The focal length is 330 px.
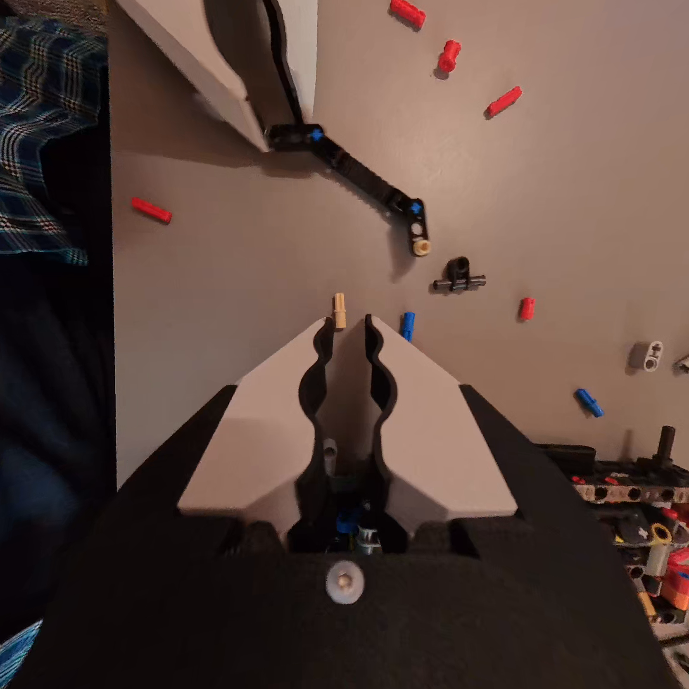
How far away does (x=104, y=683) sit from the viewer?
3.9 cm

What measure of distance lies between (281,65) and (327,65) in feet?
0.11

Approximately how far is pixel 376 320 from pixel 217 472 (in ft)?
0.26

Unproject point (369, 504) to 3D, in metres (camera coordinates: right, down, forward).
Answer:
(0.011, 0.069, 0.141)

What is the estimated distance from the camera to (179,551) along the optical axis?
0.183 feet

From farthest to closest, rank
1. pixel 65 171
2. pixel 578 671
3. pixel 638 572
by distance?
1. pixel 65 171
2. pixel 638 572
3. pixel 578 671

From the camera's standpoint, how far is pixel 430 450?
7.4 centimetres

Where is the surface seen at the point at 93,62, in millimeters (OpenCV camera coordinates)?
(-146, -164, 200)

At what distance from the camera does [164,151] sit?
14.5 centimetres

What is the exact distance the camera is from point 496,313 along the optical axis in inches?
6.34

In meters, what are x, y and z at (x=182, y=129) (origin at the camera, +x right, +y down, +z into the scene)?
(-0.069, -0.091, 0.144)

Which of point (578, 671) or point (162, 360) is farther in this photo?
point (162, 360)

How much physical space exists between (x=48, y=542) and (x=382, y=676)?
0.19 meters

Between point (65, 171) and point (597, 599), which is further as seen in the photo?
point (65, 171)

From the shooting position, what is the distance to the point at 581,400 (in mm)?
165

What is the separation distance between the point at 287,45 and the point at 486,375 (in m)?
0.16

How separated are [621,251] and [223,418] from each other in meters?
0.19

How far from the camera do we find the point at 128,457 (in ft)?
0.52

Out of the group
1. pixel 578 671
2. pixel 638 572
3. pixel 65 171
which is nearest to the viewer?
pixel 578 671

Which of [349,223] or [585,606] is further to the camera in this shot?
[349,223]

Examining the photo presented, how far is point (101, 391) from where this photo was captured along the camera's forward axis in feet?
0.58

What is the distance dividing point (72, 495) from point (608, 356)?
277 mm

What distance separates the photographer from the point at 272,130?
0.458 feet
